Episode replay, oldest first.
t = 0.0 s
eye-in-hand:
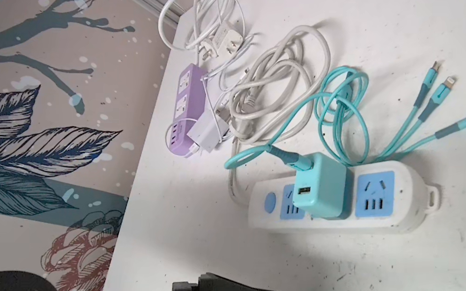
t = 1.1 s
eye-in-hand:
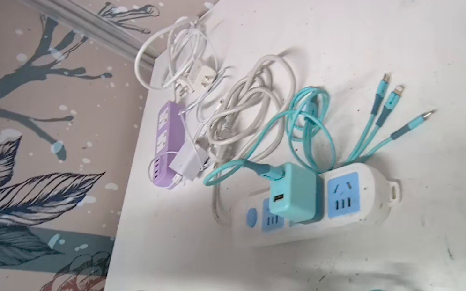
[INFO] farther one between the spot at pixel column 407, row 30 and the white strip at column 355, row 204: The spot at pixel column 407, row 30
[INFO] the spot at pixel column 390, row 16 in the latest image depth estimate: 31.5 centimetres
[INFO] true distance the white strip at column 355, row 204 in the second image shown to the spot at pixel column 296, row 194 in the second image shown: 5.0 centimetres
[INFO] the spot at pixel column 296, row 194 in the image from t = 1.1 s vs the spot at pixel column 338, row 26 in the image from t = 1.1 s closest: The spot at pixel column 296, row 194 in the image from t = 1.1 s
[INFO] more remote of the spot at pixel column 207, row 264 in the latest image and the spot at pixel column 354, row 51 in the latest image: The spot at pixel column 207, row 264 in the latest image
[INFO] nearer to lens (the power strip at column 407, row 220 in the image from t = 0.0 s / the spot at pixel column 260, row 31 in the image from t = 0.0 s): The power strip at column 407, row 220 in the image from t = 0.0 s
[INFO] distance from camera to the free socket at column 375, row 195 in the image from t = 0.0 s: 22.6 centimetres
